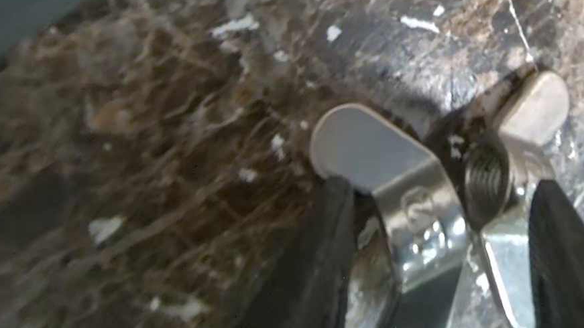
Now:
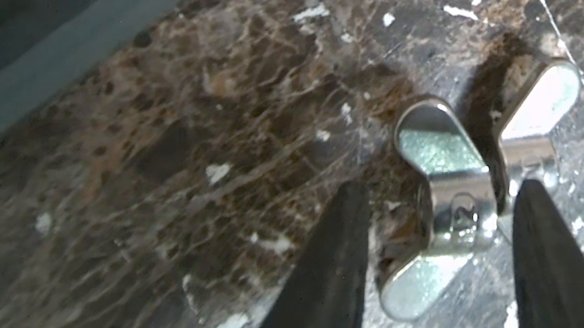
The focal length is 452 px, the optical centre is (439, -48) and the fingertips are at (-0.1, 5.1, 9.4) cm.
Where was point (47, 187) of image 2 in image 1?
out of view
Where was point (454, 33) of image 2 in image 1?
[412, 48]
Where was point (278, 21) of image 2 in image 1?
[191, 37]
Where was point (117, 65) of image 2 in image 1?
out of view
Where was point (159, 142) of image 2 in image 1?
[20, 196]
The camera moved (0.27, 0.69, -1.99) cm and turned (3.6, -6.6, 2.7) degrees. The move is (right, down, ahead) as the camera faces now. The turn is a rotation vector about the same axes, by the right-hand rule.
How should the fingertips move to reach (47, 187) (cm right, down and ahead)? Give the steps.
Same point in image 1: out of view, so can't triangulate
Depth ≈ 9.5 cm
Right of the camera ≈ -8.3 cm
Down from the camera ≈ 4.6 cm
Offset = (right, down, depth) - fingertips = (-8.3, 4.6, 9.5) - (-0.1, 5.1, 9.4) = (-8.2, -0.5, 0.1) cm
Would closing now pinch that exact spot? no
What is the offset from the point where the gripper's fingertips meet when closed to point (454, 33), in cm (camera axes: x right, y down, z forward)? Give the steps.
Same point in image 1: (412, 48)
Lens distortion: small
Without the rotation = (412, 48) rotated by (-3.6, 6.6, -2.7) degrees = (469, 78)
Shift in y = 78 - 33 = 45 px
Pixels from centre = 78 - (-48) = 126 px
Depth = (focal length * move down - pixels from centre * move ahead) / shift = (452 * 0.69 - 126 * (-1.99)) / 45 = (311.88 - (-250.74)) / 45 = 562.62 / 45 = 12.5 cm
Right of the camera = (x - centre x) * depth / focal length = (454 - 439) * 12.5 / 452 = 0.4 cm
Down from the camera = (y - centre y) * depth / focal length = (33 - (-48)) * 12.5 / 452 = 2.2 cm
Offset = (right, down, depth) - fingertips = (0.4, 2.2, 12.5) - (-0.1, 5.1, 9.4) = (0.5, -2.9, 3.1) cm
Would closing now pinch that exact spot? no
